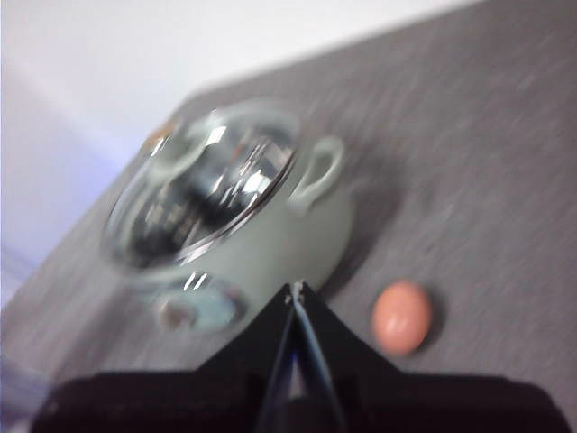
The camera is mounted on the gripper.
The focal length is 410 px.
the pot at (271, 230) fingertip range ... 0.20 metres.
end effector to the egg at (403, 316) axial ... 0.15 metres.
lateral correction for the egg at (403, 316) ... Right 0.08 metres.
Vertical end effector aim correction toward the egg at (403, 316) (wrist cam) ... Down.
